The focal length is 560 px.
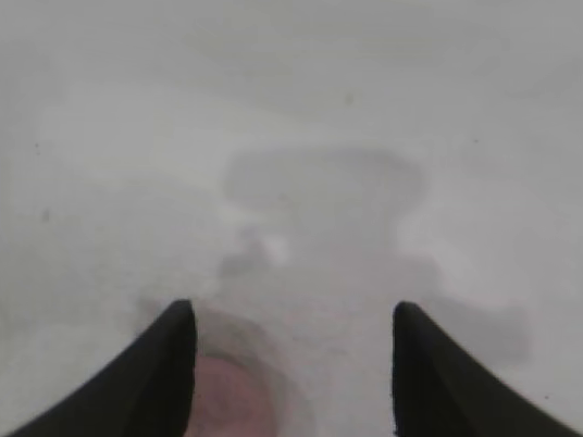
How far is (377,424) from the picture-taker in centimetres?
24.0

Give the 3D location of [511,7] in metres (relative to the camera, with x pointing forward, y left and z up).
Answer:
(0.229, -0.091, 0.088)

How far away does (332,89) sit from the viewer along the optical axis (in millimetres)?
236

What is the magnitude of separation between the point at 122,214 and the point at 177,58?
72 millimetres

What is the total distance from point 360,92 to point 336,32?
0.029 metres

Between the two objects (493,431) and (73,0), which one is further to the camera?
(73,0)

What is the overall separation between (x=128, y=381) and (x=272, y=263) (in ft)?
0.490

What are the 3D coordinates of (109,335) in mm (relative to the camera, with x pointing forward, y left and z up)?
(246, 79, -51)

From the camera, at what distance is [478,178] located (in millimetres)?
231

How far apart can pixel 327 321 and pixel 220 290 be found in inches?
1.87

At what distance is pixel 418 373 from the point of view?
0.102 m

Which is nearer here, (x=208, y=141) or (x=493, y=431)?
(x=493, y=431)

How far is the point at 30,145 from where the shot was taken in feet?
0.805

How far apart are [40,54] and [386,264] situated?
177 mm

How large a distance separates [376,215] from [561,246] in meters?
0.076

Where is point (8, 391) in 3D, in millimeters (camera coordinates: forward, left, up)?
(253, 125, -76)

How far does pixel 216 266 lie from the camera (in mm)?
239

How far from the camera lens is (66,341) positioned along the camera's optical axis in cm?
24.8

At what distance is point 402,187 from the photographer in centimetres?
23.2

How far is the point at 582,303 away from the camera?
9.00 inches

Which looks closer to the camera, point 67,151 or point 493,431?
point 493,431
